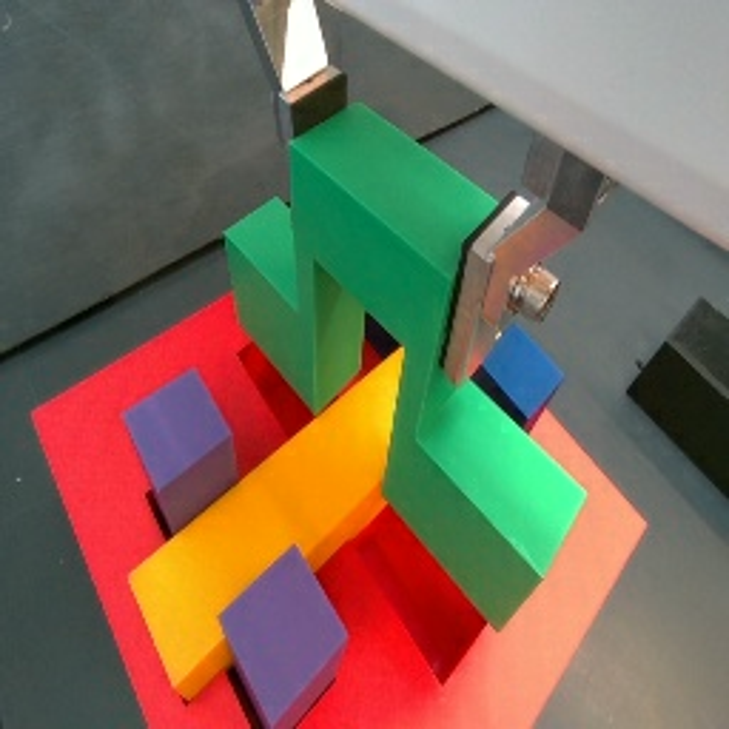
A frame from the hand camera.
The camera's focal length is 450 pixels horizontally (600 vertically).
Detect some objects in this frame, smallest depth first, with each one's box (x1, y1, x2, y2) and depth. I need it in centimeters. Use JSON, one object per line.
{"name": "purple block", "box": [219, 547, 347, 729], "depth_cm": 13.9}
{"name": "purple block", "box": [122, 370, 236, 533], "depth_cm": 16.7}
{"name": "yellow block", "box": [131, 353, 402, 701], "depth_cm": 19.2}
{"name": "red board", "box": [34, 296, 646, 729], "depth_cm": 19.3}
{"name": "blue block", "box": [473, 325, 564, 427], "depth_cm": 20.0}
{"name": "black block", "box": [626, 299, 729, 495], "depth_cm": 31.4}

